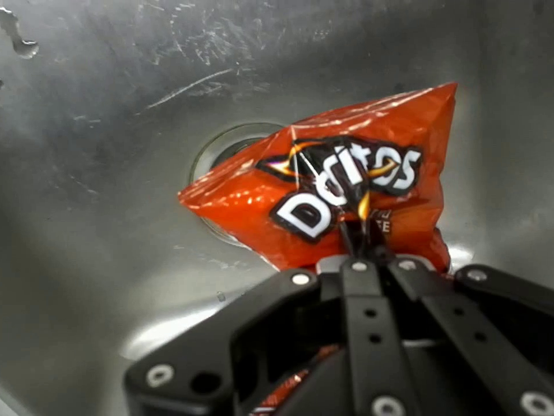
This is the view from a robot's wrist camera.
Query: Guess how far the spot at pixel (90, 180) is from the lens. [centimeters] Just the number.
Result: 32.7
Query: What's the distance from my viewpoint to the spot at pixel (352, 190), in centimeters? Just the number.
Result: 14.4
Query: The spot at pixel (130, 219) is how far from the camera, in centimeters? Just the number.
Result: 35.2
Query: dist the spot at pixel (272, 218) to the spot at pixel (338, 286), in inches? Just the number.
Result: 1.6
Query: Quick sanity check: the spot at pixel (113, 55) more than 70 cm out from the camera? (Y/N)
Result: N
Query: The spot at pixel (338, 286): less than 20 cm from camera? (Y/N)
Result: Y
